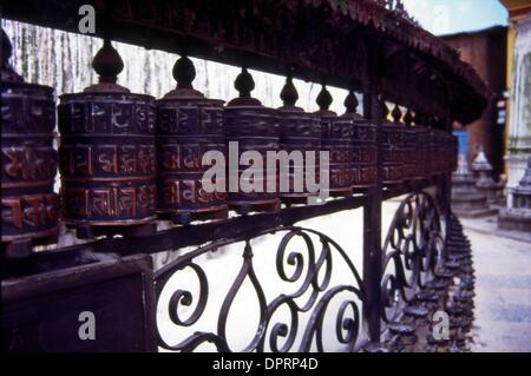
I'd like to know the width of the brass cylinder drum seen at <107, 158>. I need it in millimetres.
~215 mm.
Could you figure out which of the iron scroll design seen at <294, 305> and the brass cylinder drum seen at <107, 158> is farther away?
The iron scroll design.
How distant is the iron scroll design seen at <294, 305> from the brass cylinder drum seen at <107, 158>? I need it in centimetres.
~90.5 cm.
